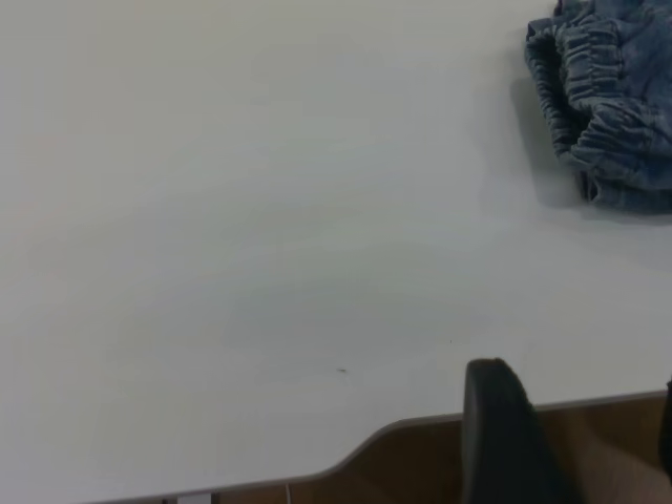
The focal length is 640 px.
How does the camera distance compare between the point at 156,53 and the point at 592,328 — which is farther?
the point at 156,53

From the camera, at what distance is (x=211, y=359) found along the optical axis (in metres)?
0.402

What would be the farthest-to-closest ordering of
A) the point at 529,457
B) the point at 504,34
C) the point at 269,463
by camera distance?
1. the point at 504,34
2. the point at 269,463
3. the point at 529,457

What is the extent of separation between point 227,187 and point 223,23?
0.183 meters

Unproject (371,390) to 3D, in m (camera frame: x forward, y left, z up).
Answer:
(0.383, -0.016, -0.078)

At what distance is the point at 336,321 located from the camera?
1.341ft

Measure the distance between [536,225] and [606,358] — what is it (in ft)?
0.336

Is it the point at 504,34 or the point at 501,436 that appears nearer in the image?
the point at 501,436

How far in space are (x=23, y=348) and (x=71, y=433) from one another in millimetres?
72

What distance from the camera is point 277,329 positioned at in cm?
40.9

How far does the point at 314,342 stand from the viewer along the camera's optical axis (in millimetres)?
402

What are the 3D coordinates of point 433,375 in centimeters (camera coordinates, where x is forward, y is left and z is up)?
(38.6, -5.3, -7.0)

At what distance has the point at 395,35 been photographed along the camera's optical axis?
543mm

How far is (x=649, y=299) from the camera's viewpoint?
0.405 m

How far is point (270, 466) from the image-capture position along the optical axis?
1.207 ft

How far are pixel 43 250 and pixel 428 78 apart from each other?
1.038ft

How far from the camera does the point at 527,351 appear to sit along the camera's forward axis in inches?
15.40

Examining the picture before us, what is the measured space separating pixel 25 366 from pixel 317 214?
212mm

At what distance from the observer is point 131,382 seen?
0.400m

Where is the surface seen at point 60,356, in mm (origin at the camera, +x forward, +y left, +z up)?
(413, 180, -62)

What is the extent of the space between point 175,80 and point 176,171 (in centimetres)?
9.7

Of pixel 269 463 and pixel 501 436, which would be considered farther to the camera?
pixel 269 463

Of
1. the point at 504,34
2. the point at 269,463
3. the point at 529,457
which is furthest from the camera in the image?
the point at 504,34
